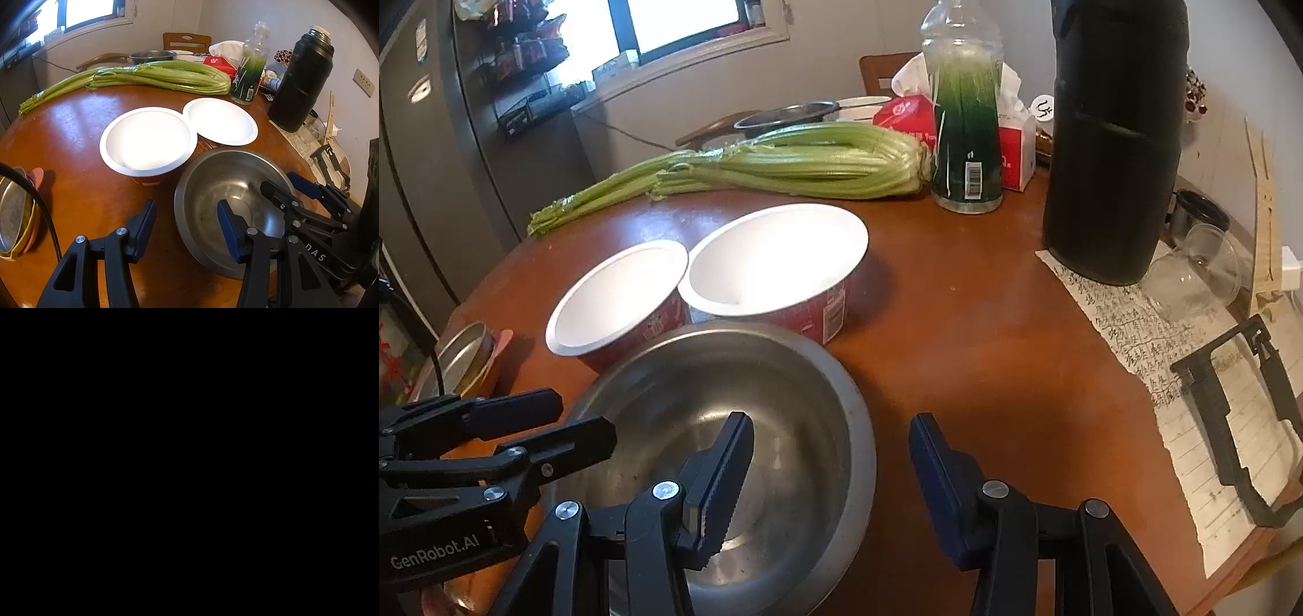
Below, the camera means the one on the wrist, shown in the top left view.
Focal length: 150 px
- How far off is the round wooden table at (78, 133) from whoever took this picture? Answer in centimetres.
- 21.5 cm from the camera.
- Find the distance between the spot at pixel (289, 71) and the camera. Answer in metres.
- Approximately 0.215 m.
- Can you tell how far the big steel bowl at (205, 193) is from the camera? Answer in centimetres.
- I'd estimate 16.6 cm.
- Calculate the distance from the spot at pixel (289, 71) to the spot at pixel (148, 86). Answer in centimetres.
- It comes to 35.9 cm.
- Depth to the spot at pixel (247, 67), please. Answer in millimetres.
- Somewhere near 259 mm.
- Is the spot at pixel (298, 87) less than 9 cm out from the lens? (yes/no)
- no
